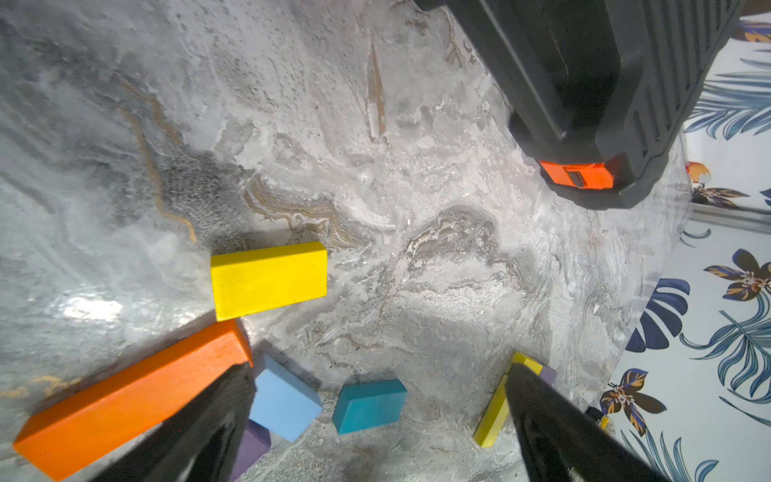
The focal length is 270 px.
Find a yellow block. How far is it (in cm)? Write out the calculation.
Location: (269, 279)
Endpoints: (266, 248), (275, 308)
Size in pixels = √((275 − 266)² + (308 − 248)²) = 61 px
Real size ≈ 3.3 cm
Depth = focal length × real size / size in pixels = 270 × 3.3 / 61 = 14.6 cm
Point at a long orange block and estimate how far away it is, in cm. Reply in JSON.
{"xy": [125, 401], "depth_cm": 12.9}
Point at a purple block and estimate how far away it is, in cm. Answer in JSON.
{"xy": [250, 446], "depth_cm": 16.8}
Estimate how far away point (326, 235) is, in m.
0.174
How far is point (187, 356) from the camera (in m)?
0.138
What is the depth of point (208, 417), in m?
0.073
